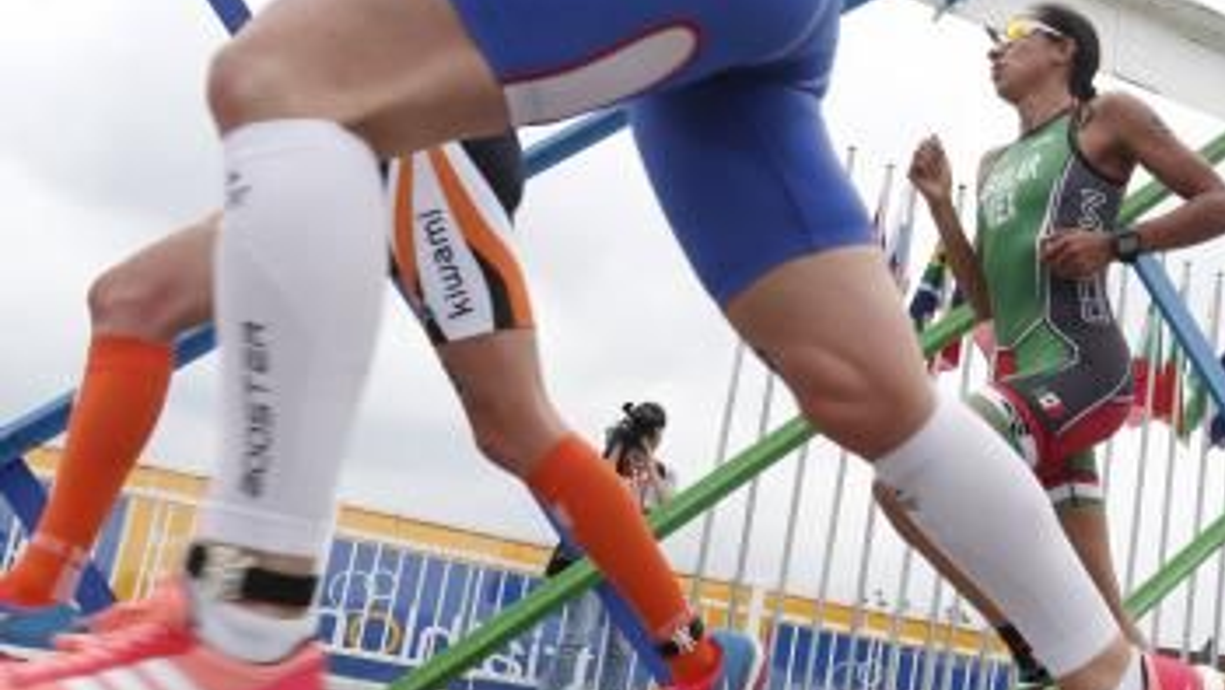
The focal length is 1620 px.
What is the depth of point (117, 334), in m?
1.888
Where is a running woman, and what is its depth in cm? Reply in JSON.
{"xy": [1065, 320], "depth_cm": 287.8}
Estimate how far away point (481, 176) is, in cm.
207.6
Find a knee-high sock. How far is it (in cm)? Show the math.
Location: (292, 330)
Edges: (271, 555), (313, 124)
Apparent size = √((313 − 271)² + (555 − 124)²) = 433 px
Actual size ≈ 32.0 cm
Depth = focal length × actual size / apparent size = 1620 × 32.0 / 433 = 119.7 cm
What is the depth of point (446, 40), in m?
1.208
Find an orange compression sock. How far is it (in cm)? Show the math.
Location: (621, 548)
Edges: (554, 446), (708, 674)
Apparent size = √((708 − 554)² + (674 − 446)²) = 275 px
Actual size ≈ 33.4 cm
Depth = focal length × actual size / apparent size = 1620 × 33.4 / 275 = 196.8 cm
